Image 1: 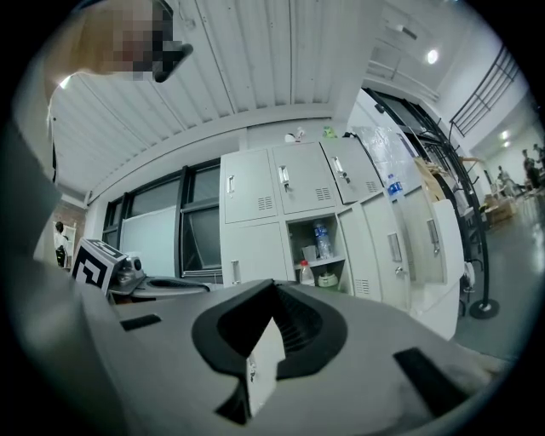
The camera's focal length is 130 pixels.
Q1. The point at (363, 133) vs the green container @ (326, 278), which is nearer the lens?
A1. the green container @ (326, 278)

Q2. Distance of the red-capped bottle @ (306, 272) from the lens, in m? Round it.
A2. approx. 0.53 meters

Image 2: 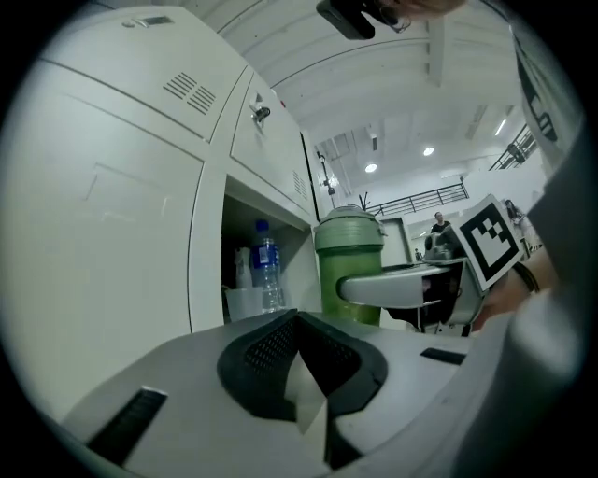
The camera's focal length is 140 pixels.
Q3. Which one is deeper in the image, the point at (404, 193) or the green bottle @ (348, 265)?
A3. the point at (404, 193)

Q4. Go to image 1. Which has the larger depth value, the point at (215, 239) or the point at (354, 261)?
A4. the point at (215, 239)

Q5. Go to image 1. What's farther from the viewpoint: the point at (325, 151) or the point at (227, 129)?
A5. the point at (227, 129)

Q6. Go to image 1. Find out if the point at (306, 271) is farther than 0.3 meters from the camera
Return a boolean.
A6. true

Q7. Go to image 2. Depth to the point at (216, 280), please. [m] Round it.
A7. approx. 0.11 meters

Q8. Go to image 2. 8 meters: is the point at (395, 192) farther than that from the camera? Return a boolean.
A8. false

